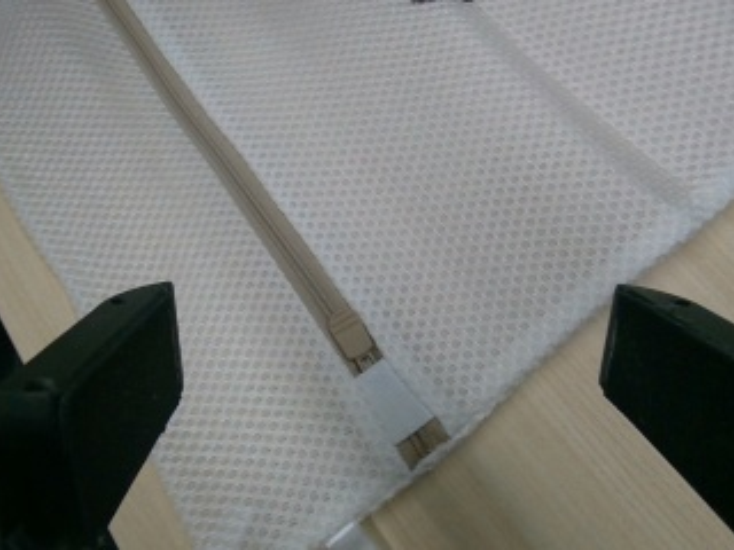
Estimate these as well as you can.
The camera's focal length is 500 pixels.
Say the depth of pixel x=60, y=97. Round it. The z-distance from the camera to pixel x=60, y=97 is 21 centimeters.
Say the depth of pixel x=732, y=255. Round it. The z-distance from the camera to pixel x=732, y=255 is 17 centimeters.
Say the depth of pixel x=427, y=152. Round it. The z-distance from the camera to pixel x=427, y=152 is 18 centimeters.
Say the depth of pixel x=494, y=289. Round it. The z-distance from the camera to pixel x=494, y=289 is 17 centimeters.
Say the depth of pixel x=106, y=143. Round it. The z-distance from the camera to pixel x=106, y=143 is 20 centimeters.
